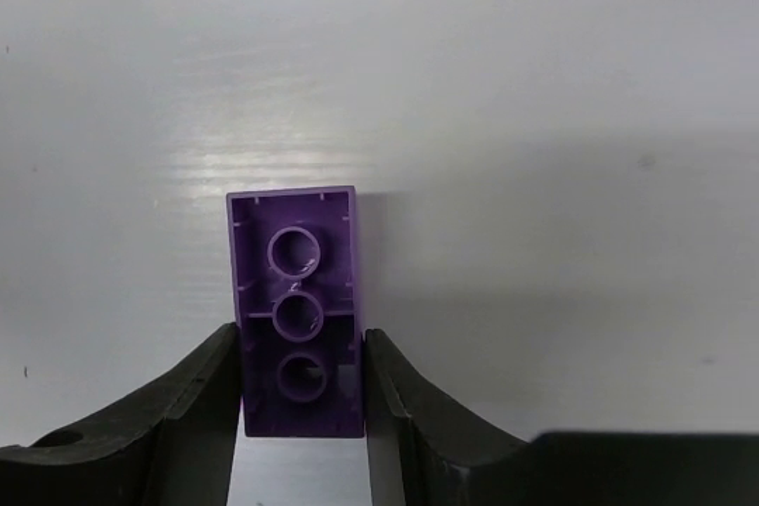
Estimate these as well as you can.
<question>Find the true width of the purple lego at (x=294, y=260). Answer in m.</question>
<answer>0.029</answer>
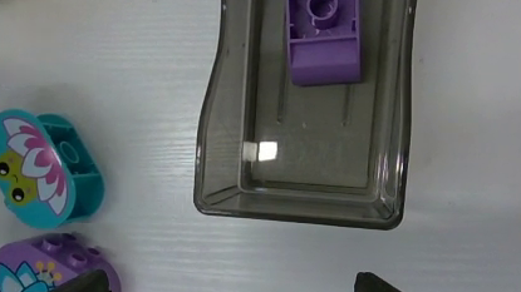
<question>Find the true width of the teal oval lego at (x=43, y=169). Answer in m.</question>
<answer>0.047</answer>
